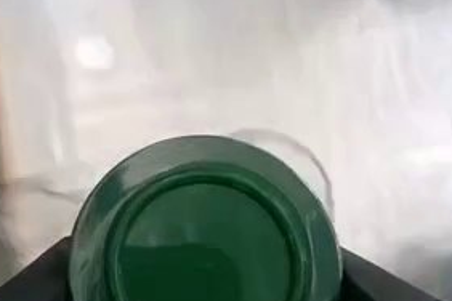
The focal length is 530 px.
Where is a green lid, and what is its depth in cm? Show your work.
Pixel: (207, 256)
Opposite edges: (71, 274), (340, 274)
Size in pixels = 340 − 71 = 269 px
Actual size ≈ 4.4 cm
Distance from the camera = focal length × actual size ÷ size in pixels = 530 × 4.4 ÷ 269 = 8.7 cm
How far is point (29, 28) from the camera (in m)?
0.353
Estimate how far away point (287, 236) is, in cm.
8.7
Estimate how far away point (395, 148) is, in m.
0.346
